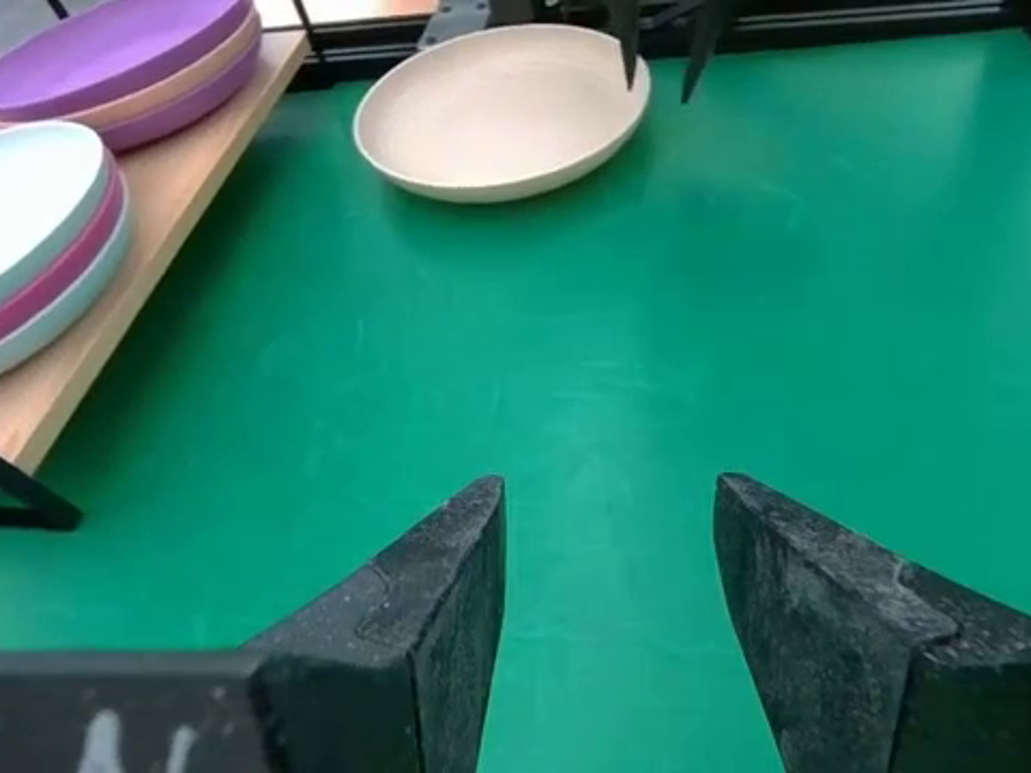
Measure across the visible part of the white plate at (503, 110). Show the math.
True size ≈ 19.4 cm
Edge pixels: (358, 143), (648, 85)
Apparent size = √((648 - 358)² + (143 - 85)²) = 296 px
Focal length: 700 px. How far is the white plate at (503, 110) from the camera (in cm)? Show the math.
Distance from the camera = focal length · true size / apparent size = 700 · 19.4 / 296 = 45.9 cm
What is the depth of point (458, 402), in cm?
34.3
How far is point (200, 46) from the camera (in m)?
0.421
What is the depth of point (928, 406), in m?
0.303
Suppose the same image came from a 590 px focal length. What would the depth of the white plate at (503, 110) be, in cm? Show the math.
Distance from the camera = focal length · true size / apparent size = 590 · 19.4 / 296 = 38.7 cm
